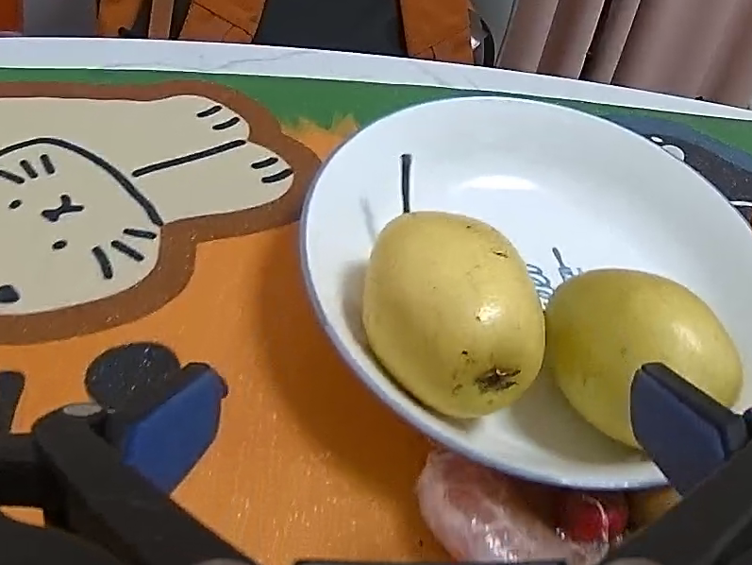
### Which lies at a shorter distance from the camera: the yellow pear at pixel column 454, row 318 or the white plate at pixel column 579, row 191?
the yellow pear

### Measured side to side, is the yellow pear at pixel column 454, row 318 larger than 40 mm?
yes

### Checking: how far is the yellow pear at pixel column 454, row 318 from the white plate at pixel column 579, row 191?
5.8 in

